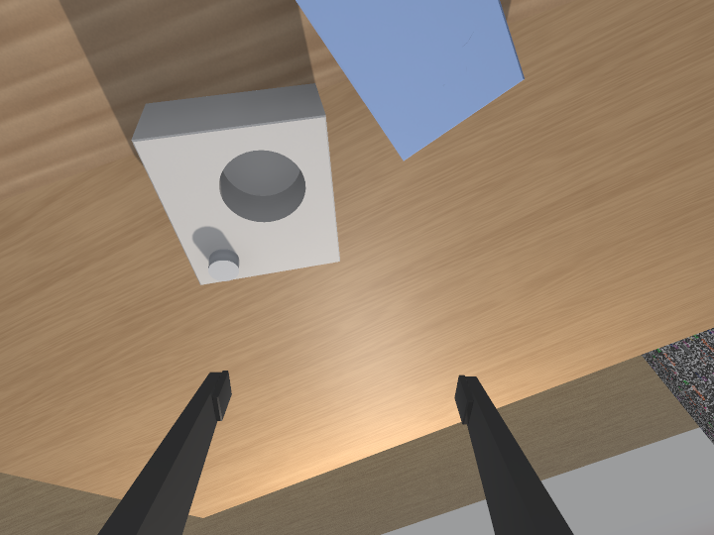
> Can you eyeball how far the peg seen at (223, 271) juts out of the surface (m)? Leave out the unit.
0.007
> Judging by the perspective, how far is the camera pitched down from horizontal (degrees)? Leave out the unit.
44
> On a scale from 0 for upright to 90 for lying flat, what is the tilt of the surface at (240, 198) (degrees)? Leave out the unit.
0
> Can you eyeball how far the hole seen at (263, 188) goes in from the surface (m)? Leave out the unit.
0.018
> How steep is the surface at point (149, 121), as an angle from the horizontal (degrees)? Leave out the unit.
90
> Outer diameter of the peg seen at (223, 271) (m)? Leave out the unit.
0.012
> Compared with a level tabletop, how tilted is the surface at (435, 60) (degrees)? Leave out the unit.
0
